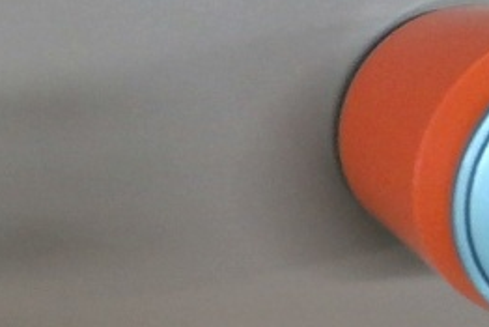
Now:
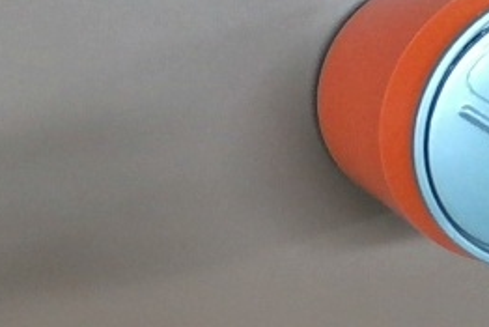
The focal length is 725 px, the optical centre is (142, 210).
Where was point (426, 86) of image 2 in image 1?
[476, 131]
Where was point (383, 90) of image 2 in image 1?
[423, 127]
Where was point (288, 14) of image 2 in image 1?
[318, 28]
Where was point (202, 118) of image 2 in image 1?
[216, 129]
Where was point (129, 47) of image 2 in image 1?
[146, 46]
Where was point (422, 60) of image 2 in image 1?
[473, 101]
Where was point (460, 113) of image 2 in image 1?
out of view
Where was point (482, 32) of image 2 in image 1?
out of view
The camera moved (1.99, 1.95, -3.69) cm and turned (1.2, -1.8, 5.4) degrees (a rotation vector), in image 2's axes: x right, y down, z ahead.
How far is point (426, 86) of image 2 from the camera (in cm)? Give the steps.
Match in image 1: (476, 131)
Lens distortion: small
Corrected for the turn = (476, 131) rotated by (-1.2, 1.8, -5.4) degrees = (495, 113)
Parallax in x = 495 - 426 = 69 px
Pixels from centre = 495 - 142 = 353 px
Depth = (focal length * move right - pixels from centre * move ahead) / parallax = (725 * 1.99 - 353 * (-3.69)) / 69 = (1442.75 - (-1302.57)) / 69 = 2745.32 / 69 = 39.8 cm
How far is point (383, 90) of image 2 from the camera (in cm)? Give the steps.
Match in image 1: (423, 127)
Lens distortion: small
Corrected for the turn = (423, 127) rotated by (-1.2, 1.8, -5.4) degrees = (440, 114)
Parallax in x = 440 - 383 = 57 px
Pixels from centre = 440 - 142 = 298 px
Depth = (focal length * move right - pixels from centre * move ahead) / parallax = (725 * 1.99 - 298 * (-3.69)) / 57 = (1442.75 - (-1099.62)) / 57 = 2542.37 / 57 = 44.6 cm
